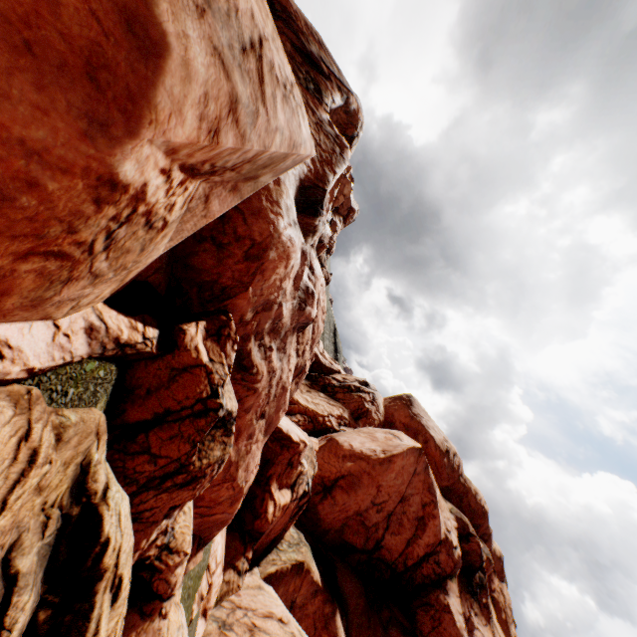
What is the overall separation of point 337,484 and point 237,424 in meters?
22.2

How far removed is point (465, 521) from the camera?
37.2 metres

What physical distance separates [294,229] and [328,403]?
37372 millimetres

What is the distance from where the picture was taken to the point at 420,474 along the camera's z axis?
99.0 feet

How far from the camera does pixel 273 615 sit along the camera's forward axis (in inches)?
530

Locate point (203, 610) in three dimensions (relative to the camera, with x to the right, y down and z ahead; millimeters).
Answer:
(-3736, 9494, 10352)

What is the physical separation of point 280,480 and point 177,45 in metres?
17.7

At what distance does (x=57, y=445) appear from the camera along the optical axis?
241 centimetres

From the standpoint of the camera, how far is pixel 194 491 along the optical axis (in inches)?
164

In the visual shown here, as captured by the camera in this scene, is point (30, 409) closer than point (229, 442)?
Yes

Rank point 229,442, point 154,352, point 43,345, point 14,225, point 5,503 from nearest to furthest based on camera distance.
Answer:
point 14,225
point 5,503
point 43,345
point 154,352
point 229,442

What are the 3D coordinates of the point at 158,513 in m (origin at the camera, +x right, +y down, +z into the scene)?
(-2.02, 2.47, 4.04)

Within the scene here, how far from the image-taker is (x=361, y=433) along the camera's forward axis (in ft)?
108

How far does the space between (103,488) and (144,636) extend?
3493 mm

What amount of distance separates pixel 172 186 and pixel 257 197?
6.88 ft

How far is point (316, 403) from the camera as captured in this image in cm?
3916

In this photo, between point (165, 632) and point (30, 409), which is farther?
point (165, 632)

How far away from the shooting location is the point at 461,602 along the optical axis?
31.6 meters

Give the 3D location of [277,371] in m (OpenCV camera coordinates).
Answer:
(-0.83, 1.06, 6.36)

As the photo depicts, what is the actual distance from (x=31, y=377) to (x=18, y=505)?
0.86 meters

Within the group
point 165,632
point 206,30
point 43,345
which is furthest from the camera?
point 165,632

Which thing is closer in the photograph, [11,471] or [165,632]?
[11,471]

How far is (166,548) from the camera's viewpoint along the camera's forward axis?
15.1ft
